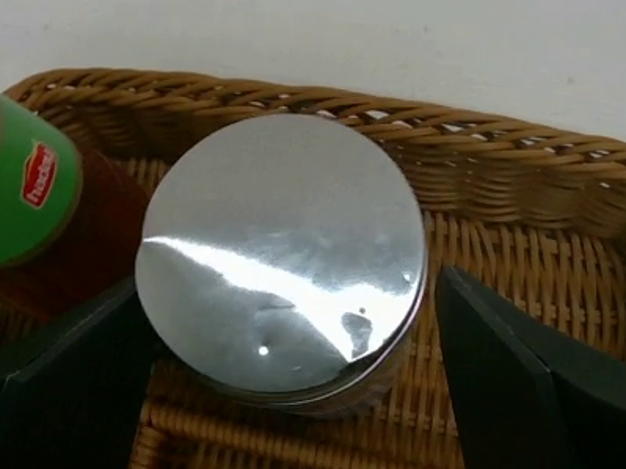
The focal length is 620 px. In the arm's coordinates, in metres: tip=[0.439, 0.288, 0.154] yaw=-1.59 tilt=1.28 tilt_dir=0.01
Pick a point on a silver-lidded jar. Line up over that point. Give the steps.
Silver-lidded jar: at (280, 254)
Going straight down, the gripper lands at: (296, 284)
Gap right in the image: about 0.001 m
Gap up in the image: about -0.003 m
Image right, in the arm's axes = (cos(yaw), sin(yaw)) = (cos(-1.59), sin(-1.59)) = (-0.019, -1.000)
Image up, in the arm's axes = (-sin(yaw), cos(yaw)) = (1.000, -0.019)
Move = gap right * image right + gap up * image up = 0.001 * (-0.019, -1.000) + (-0.003) * (1.000, -0.019) = (-0.003, -0.001) m
New position = tip + move = (0.439, 0.288) + (-0.003, -0.001) = (0.436, 0.287) m
Distance to move = sqrt((-0.003)^2 + (-0.001)^2) = 0.003 m
Lined up already (within 0.02 m)? 0.003 < 0.02, so yes
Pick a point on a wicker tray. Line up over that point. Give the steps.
Wicker tray: at (565, 184)
Going straight down, the gripper lands at: (296, 284)
Gap right in the image: about 0.093 m
Gap up in the image: about 0.058 m
Image right, in the arm's axes = (cos(yaw), sin(yaw)) = (cos(-1.59), sin(-1.59)) = (-0.019, -1.000)
Image up, in the arm's axes = (-sin(yaw), cos(yaw)) = (1.000, -0.019)
Move = gap right * image right + gap up * image up = 0.093 * (-0.019, -1.000) + 0.058 * (1.000, -0.019) = (0.056, -0.094) m
New position = tip + move = (0.439, 0.288) + (0.056, -0.094) = (0.495, 0.194) m
Distance to move = sqrt(0.056^2 + (-0.094)^2) = 0.109 m
Lined up already (within 0.02 m)? 0.109 >= 0.02, so no
